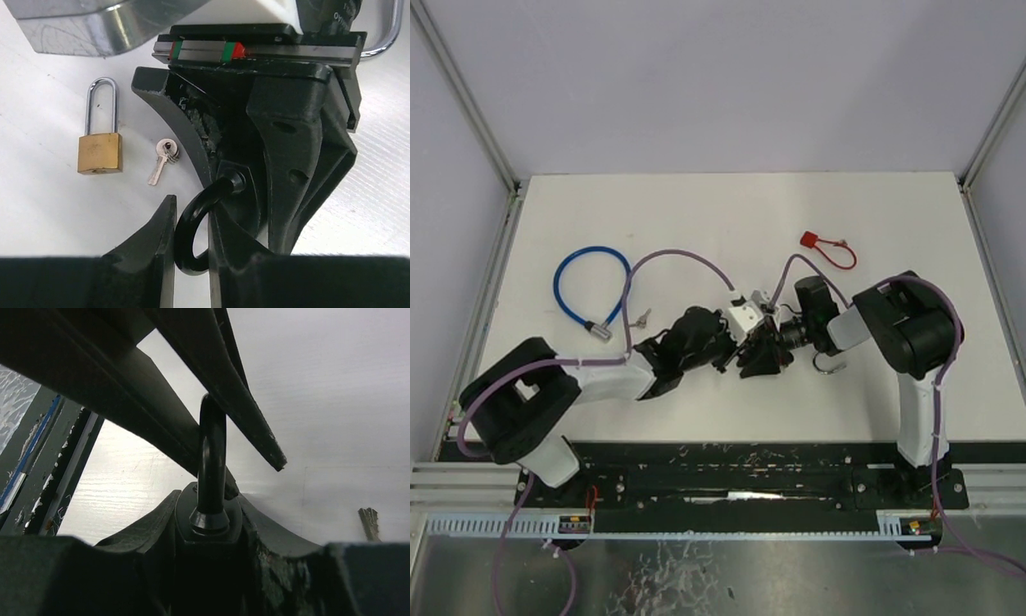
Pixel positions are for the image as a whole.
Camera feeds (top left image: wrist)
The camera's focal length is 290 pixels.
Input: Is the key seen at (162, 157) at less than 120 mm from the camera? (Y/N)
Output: N
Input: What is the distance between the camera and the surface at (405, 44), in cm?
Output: 20.3
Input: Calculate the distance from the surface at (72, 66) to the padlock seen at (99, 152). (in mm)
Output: 78
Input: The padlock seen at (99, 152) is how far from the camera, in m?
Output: 0.196
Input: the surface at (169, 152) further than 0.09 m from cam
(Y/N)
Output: Y
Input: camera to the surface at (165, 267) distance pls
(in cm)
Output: 7.8
